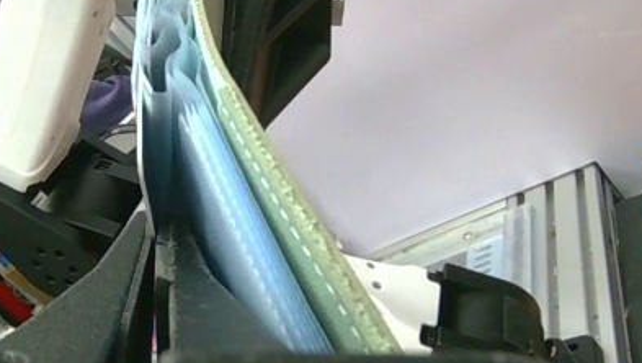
Estimate how far from the lens the surface at (90, 15) is.
=> 13.1 inches.
I need to know: is the surface at (138, 249) nearer the camera than the surface at (515, 116) is? Answer yes or no.
=> Yes.
What is the distance between the surface at (90, 15) and the surface at (515, 116), measured point to point?
=> 18.6 inches.
How far apart are the surface at (15, 309) and the surface at (543, 120) in real space, point to point?
=> 168.1 inches.
Camera-to-surface at (543, 120) range?
=> 27.5 inches.
how far away is the surface at (397, 30) from the camera in this shot
=> 26.4 inches.
Answer this for the image: the surface at (15, 309) closer to the camera than the surface at (67, 59)? Answer yes or no.
=> No.
